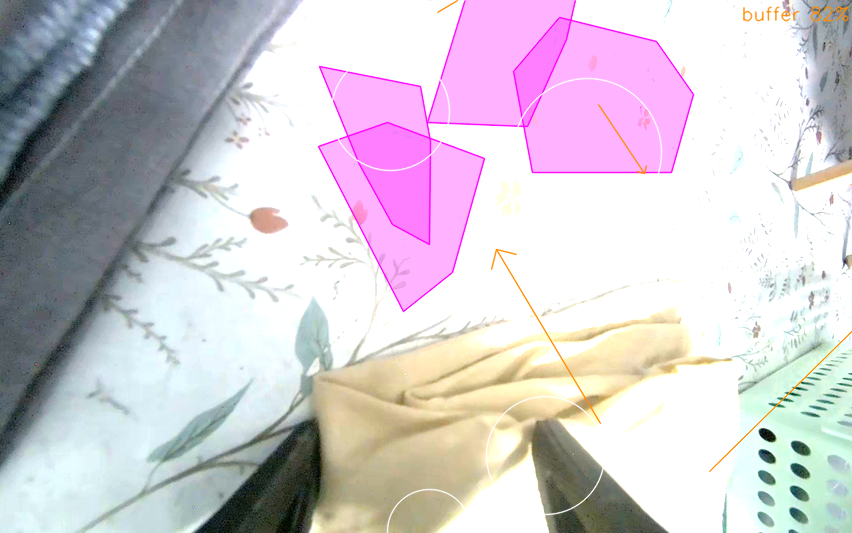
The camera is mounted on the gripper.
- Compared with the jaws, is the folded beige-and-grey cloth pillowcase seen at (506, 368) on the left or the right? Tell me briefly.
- For the folded beige-and-grey cloth pillowcase seen at (506, 368), it's right.
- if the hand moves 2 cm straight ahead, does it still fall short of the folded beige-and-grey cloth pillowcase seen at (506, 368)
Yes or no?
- Yes
